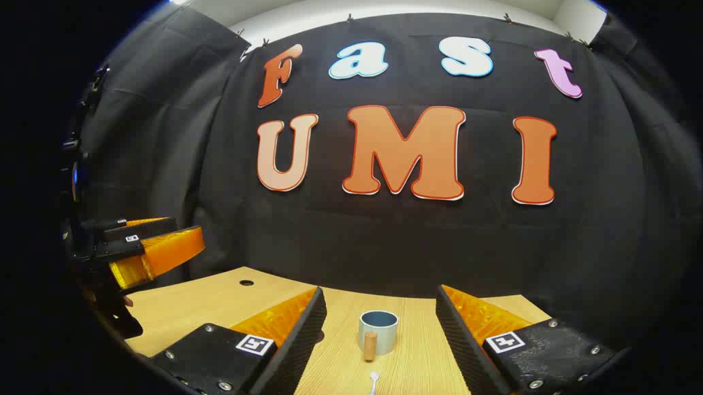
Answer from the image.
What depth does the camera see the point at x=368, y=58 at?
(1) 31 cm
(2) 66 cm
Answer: 2
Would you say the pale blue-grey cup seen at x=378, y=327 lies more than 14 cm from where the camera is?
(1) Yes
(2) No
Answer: 1
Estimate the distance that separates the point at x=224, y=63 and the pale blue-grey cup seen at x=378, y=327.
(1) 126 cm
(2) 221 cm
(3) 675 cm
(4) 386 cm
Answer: 1
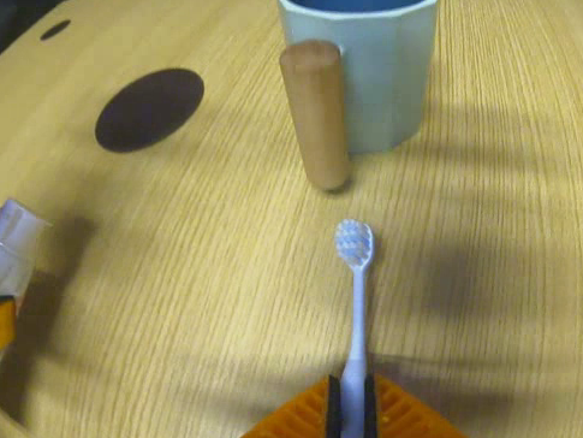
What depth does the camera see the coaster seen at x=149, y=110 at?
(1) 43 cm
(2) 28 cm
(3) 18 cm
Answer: 2
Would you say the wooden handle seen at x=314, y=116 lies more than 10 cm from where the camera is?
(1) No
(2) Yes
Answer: 2
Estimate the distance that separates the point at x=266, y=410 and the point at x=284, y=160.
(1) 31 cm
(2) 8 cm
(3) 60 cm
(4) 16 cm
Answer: 4
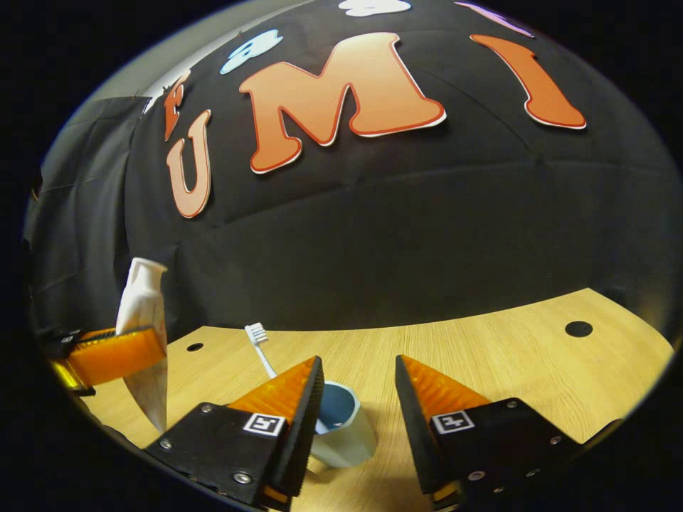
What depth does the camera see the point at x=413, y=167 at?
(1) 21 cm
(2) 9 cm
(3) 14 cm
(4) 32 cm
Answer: 4
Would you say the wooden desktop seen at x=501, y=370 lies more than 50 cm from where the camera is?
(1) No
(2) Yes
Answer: 1
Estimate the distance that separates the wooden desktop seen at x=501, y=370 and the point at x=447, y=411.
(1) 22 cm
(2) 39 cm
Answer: 1
